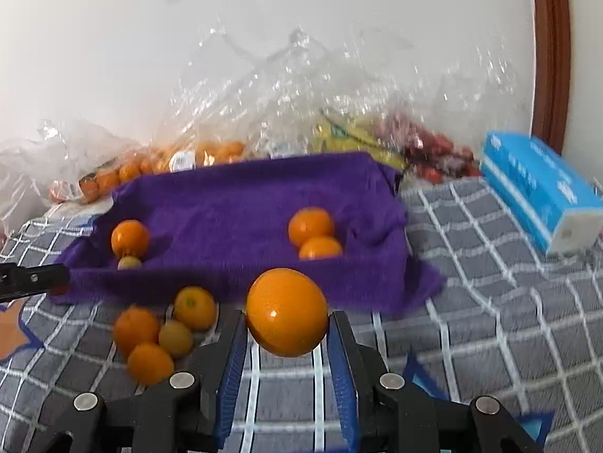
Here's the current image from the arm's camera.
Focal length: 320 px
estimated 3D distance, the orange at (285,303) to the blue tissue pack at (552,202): 271 millimeters
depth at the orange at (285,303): 112 millimeters
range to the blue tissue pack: 219 millimeters
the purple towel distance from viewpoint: 359 millimeters
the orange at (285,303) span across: 30 millimeters
